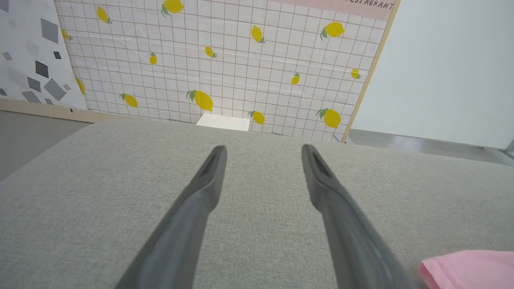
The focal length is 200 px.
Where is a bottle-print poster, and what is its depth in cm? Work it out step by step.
Location: (261, 60)
Opposite edges: (74, 70), (369, 70)
Span in the image = 369 − 74 = 295 px
Physical span ≈ 124.2 cm
Distance from the camera = focal length × physical span ÷ span in the image = 200 × 124.2 ÷ 295 = 84.2 cm
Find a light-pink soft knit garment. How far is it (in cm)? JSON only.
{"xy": [447, 268], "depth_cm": 15.8}
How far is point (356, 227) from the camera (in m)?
0.06
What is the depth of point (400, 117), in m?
1.05
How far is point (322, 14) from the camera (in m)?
0.68
